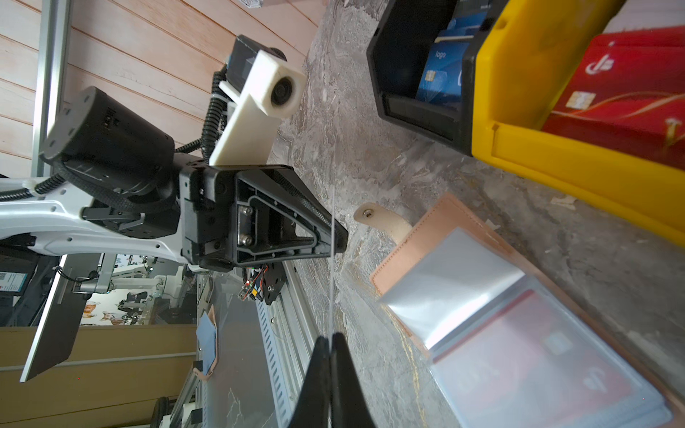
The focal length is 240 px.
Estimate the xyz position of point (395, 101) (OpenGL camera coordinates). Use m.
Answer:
(0.050, 0.102, -0.236)

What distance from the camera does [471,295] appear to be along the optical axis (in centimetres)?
17.7

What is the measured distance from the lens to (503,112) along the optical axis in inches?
6.24

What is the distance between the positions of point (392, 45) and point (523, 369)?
262 mm

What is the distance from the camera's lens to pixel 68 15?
40.3 cm

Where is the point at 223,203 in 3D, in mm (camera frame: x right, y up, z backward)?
(-81, 6, -158)

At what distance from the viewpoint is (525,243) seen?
6.80 inches

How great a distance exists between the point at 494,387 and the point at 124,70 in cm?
75.6

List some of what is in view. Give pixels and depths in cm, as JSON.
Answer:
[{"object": "reddish credit card", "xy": [536, 372], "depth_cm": 15.4}, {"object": "tan card holder", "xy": [420, 238], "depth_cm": 21.1}]

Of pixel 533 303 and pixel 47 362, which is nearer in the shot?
pixel 533 303

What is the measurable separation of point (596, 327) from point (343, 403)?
0.531ft

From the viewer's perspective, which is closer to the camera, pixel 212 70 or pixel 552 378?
pixel 552 378

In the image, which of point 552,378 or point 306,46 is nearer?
point 552,378

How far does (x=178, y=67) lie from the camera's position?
0.516m

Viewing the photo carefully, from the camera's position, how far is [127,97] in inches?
19.95

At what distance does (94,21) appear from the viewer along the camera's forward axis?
428mm

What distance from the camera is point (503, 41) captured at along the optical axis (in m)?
0.133

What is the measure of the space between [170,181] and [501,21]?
25.8cm
